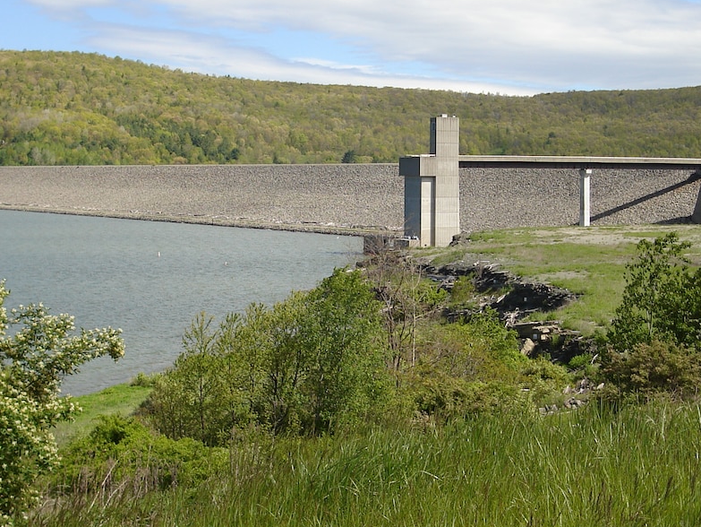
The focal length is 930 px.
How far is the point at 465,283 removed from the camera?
35680 millimetres

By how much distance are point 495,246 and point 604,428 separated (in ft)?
130

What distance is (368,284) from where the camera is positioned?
23.1 meters

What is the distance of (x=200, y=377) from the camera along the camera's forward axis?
57.5 ft

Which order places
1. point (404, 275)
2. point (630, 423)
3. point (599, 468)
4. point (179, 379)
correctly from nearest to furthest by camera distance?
point (599, 468)
point (630, 423)
point (179, 379)
point (404, 275)

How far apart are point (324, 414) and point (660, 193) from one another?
56255 mm

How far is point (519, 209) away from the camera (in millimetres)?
72526

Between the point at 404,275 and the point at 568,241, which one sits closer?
the point at 404,275

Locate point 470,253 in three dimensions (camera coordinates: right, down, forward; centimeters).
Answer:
(550, -47, 4285)

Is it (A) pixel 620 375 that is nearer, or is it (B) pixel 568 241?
(A) pixel 620 375

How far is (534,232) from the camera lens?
52.6 meters

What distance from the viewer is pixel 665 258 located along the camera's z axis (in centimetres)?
1853

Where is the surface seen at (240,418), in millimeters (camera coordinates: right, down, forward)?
(-2032, 2848, 17266)

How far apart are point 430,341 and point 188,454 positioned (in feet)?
37.5

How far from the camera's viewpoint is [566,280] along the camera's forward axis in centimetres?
3156

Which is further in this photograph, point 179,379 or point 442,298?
point 442,298

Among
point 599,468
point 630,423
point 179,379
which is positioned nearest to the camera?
point 599,468

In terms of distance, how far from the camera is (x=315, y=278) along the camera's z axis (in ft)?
149

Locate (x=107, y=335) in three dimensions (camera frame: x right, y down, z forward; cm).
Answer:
(-276, 82, 1062)

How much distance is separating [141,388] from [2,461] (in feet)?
47.6

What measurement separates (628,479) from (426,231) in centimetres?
5026

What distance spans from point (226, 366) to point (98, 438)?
3091 mm

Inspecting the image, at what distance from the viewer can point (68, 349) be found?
33.4 feet
